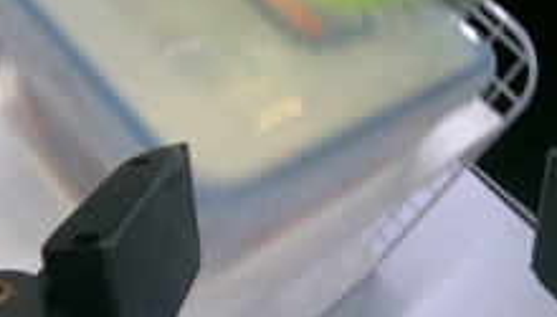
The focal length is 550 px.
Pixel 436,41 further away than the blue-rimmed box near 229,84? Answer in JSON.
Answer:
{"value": true}
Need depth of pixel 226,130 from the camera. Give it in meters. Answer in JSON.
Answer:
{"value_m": 0.172}
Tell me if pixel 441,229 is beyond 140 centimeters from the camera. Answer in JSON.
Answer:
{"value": false}
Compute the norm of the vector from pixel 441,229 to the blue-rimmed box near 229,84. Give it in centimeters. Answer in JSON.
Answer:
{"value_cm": 43.9}
